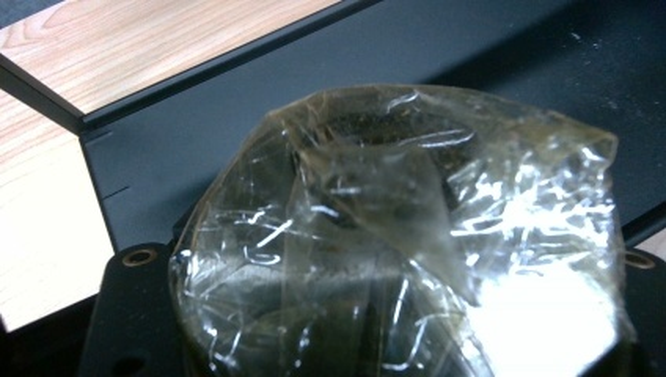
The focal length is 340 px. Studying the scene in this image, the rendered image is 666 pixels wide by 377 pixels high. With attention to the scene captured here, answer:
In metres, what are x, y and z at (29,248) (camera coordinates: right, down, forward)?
(-0.173, 0.034, 0.192)

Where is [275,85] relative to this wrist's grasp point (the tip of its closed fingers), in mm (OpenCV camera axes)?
(-44, -63, 91)

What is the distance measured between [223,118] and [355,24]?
0.101 metres

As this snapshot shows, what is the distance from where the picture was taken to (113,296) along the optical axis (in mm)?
66

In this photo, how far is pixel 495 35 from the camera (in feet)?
0.667

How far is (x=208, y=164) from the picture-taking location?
188 millimetres

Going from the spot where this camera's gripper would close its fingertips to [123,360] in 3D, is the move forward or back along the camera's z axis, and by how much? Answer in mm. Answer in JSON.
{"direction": "back", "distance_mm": 59}

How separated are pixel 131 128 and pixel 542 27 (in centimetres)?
25.2

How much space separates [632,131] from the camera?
0.178 metres

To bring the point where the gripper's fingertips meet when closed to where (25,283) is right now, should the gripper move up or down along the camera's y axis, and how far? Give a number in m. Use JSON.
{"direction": "down", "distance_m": 0.050}

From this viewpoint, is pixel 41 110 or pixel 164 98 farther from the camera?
pixel 164 98

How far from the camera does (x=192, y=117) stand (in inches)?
7.85

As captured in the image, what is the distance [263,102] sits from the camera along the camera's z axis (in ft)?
0.653

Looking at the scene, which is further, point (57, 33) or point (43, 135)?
point (57, 33)

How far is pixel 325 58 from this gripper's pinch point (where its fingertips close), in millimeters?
125

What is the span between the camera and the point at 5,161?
0.695ft

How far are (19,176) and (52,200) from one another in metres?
0.030

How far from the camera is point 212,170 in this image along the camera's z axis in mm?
187

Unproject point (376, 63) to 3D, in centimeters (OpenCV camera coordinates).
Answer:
(2.6, -7.5, 20.3)

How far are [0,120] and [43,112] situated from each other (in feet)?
0.262

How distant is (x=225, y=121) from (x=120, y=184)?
0.221 ft

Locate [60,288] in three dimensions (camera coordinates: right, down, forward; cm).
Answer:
(-14.8, 5.4, 18.3)

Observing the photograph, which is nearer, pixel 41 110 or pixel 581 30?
pixel 41 110

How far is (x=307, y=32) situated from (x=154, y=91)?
0.099 metres

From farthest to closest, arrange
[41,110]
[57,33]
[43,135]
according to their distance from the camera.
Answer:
[57,33] → [43,135] → [41,110]

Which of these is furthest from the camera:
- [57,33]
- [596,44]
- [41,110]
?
[57,33]

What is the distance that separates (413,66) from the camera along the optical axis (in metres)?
0.200
